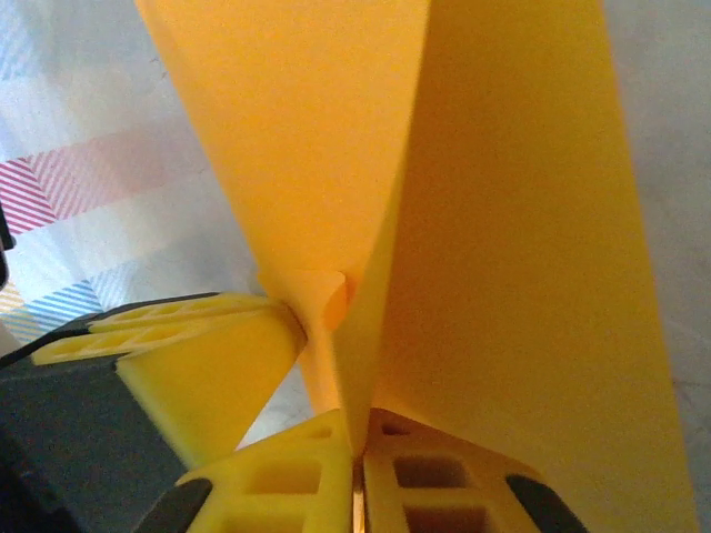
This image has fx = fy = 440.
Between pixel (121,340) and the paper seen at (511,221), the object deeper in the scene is pixel (121,340).
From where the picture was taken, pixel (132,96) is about 5.8 inches away.
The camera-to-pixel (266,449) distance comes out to 2.9 inches.
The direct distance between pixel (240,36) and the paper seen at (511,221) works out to 2.6 inches.
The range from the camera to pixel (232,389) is 4.1 inches.
